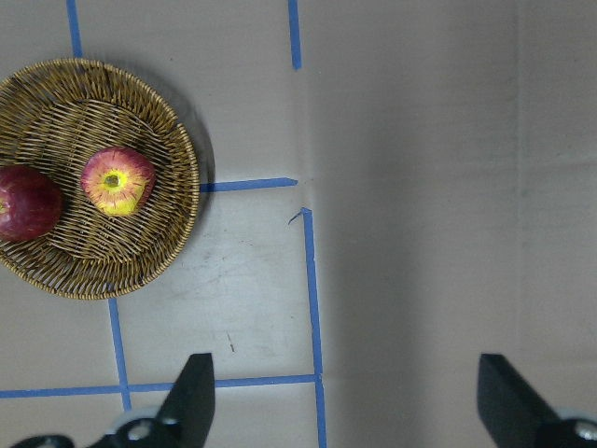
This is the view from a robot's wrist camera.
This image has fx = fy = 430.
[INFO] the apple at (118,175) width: 6.7 cm
